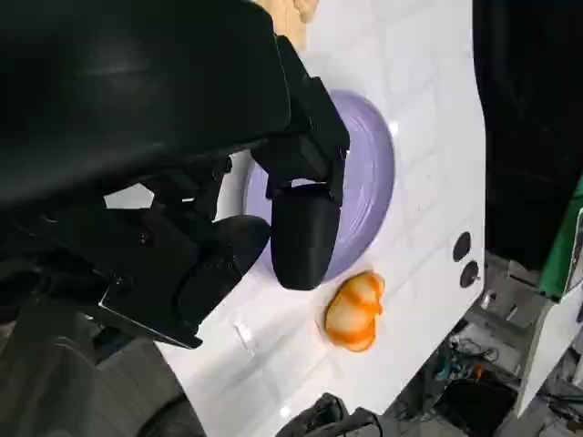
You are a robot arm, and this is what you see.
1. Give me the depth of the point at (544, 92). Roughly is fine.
694 millimeters
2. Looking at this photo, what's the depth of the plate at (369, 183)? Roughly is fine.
419 millimeters
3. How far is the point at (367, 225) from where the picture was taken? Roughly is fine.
425 millimeters
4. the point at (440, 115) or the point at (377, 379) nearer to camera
the point at (440, 115)
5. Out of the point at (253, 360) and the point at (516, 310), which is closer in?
the point at (253, 360)
